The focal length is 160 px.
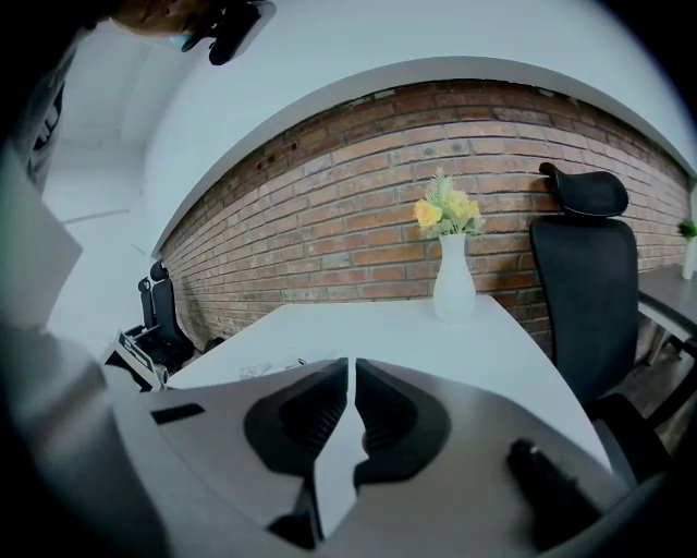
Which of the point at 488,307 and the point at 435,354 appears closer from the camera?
the point at 435,354

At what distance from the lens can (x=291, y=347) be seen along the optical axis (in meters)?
0.398

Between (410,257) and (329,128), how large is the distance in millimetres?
533

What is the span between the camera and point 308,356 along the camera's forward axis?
35.1cm

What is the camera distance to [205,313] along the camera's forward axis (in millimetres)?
1168

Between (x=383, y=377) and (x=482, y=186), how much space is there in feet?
1.842

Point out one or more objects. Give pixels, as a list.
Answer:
- black office chair [589, 274]

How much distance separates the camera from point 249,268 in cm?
76.7

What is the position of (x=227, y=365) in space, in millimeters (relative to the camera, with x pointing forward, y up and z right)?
(333, -221, -315)

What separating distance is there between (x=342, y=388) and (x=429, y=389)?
56 millimetres

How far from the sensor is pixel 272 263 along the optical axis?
69.8 cm

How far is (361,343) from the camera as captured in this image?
0.366m

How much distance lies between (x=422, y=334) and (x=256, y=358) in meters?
0.411

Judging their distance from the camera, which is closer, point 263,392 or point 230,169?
point 263,392

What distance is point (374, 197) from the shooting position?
48.3cm

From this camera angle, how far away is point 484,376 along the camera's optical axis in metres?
0.195

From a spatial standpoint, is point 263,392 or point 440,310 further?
point 440,310

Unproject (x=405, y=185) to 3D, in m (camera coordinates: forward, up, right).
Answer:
(0.441, 0.279, 0.164)
